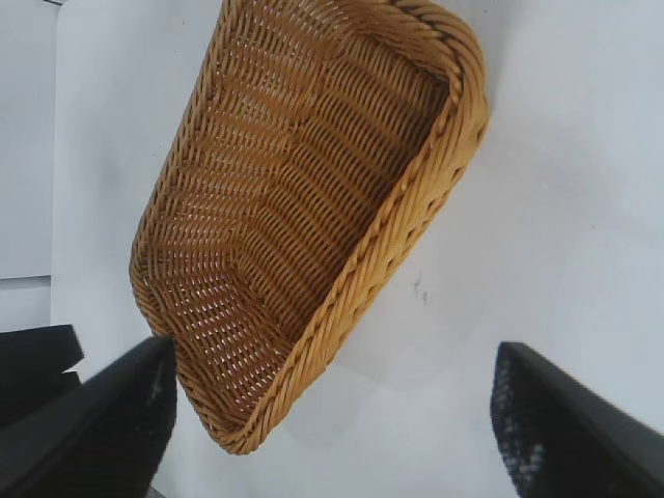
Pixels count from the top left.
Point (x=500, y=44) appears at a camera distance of 29.1 centimeters.
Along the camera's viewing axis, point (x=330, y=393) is 37.6 centimeters out.
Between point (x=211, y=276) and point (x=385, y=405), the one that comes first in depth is point (x=385, y=405).
